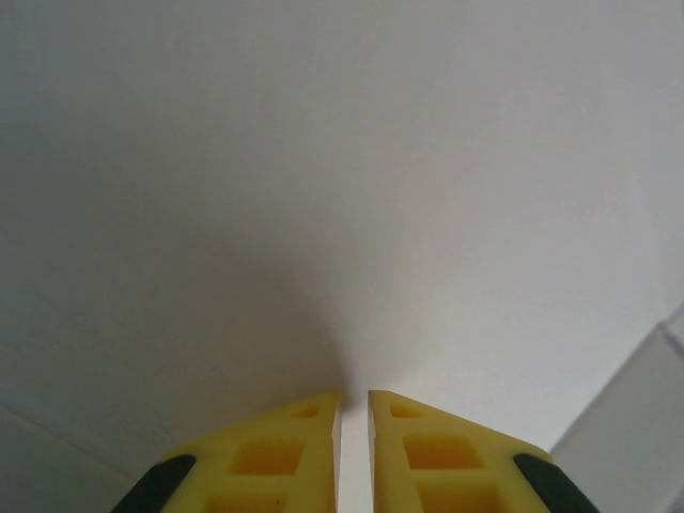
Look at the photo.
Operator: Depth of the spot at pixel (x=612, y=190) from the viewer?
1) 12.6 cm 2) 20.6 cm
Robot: 1
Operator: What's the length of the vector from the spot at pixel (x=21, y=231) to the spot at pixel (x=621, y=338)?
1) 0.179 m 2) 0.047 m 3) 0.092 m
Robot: 1
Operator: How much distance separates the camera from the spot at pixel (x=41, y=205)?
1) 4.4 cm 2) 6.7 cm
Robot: 2
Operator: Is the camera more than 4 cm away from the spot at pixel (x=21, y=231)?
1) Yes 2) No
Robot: 1
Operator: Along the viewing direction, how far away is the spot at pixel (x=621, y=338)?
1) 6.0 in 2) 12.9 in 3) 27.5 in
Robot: 1
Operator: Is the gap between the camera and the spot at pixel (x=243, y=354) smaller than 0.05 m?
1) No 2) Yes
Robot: 1
